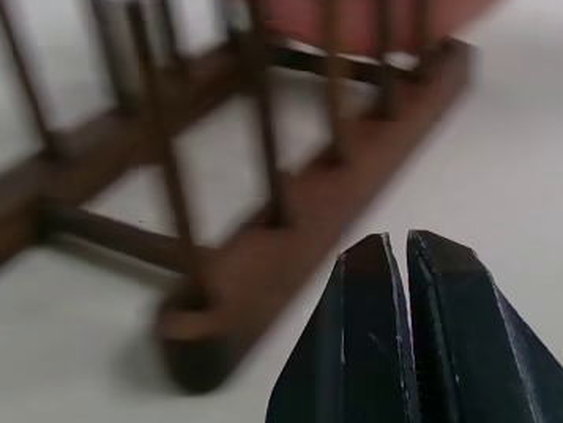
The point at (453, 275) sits 7.9 cm from the camera.
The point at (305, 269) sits 19.2 cm from the camera.
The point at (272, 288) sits 17.7 cm from the camera.
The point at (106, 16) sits 24.4 cm from the camera.
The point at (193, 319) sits 16.3 cm from the camera.
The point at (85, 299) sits 20.0 cm from the camera.
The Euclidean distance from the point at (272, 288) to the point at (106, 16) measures 13.4 cm.
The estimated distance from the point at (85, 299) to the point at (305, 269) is 6.9 cm.
